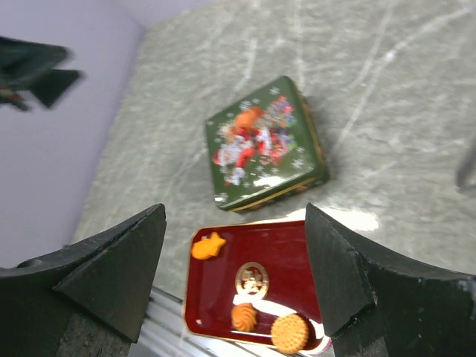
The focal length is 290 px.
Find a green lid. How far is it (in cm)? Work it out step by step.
Location: (265, 152)
Endpoints: (209, 163), (313, 126)
Apparent size = √((313 - 209)² + (163 - 126)²) = 110 px
Real size ≈ 17.5 cm
Depth = focal length × real size / apparent size = 290 × 17.5 / 110 = 46.1 cm
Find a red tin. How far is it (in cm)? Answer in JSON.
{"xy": [297, 253], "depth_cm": 41.5}
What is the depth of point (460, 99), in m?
0.36
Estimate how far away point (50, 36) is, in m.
0.73
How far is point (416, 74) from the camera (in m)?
0.40
